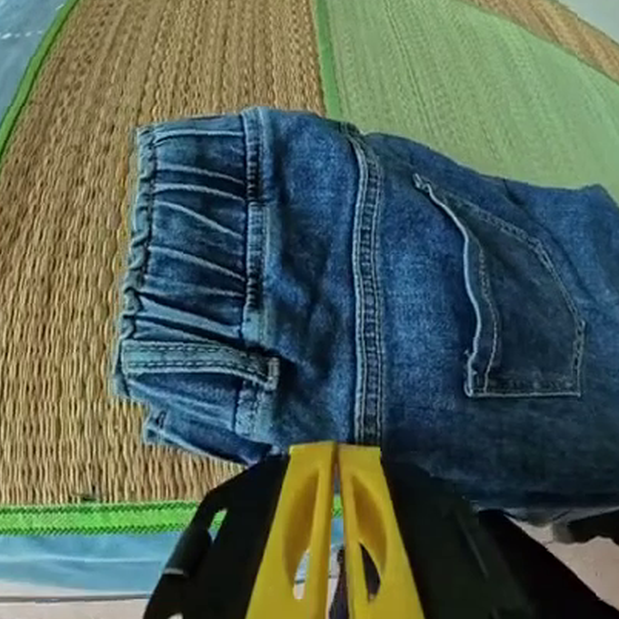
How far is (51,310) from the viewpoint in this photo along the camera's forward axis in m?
0.227

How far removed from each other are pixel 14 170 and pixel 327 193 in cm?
21.7

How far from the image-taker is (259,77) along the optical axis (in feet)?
1.200

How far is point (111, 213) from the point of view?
0.872 ft

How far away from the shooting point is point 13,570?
201mm

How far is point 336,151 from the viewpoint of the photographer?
232mm

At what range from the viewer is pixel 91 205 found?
0.266 m

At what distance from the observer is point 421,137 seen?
0.384 m

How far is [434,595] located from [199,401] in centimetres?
13.4

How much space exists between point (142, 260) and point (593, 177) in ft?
1.696

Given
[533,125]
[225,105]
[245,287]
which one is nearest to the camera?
[245,287]

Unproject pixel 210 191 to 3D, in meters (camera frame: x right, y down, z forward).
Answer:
(-0.046, -0.058, 0.208)

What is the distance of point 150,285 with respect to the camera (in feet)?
0.616

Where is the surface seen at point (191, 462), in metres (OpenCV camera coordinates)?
(-0.060, 0.073, 0.204)

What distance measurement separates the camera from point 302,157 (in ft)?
0.753

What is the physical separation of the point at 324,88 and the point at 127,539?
0.379 metres

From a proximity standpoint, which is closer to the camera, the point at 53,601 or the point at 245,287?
the point at 245,287

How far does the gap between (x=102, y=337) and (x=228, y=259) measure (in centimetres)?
8.7

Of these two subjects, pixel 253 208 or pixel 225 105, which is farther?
pixel 225 105

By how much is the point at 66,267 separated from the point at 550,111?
1.852 ft

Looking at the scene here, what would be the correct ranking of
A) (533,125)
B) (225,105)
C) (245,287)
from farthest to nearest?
(533,125), (225,105), (245,287)

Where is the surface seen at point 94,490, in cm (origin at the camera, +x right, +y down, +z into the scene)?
(-10.8, 8.1, 18.6)

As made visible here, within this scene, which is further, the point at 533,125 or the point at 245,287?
the point at 533,125
